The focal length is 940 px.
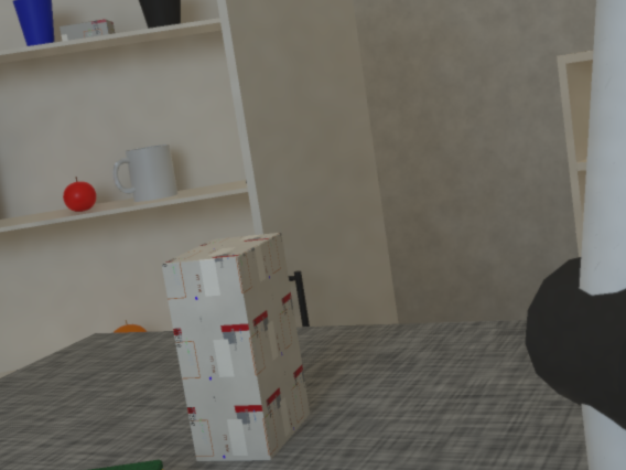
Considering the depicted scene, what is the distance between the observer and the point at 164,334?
47.89 inches

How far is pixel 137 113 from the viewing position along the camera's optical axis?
186.2 cm

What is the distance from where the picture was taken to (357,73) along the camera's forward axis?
5.537 feet

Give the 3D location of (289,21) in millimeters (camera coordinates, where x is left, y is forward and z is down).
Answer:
(37, 1472, -335)

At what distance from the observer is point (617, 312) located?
40.1cm

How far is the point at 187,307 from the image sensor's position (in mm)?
735

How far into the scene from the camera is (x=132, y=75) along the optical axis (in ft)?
6.074

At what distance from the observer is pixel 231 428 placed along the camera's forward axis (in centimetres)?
74.4

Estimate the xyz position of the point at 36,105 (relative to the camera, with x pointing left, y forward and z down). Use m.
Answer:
(0.543, 1.840, -0.255)

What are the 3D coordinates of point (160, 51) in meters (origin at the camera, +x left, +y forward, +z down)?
(0.302, 1.851, -0.362)

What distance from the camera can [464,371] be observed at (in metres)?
0.886

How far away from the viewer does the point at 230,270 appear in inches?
28.26
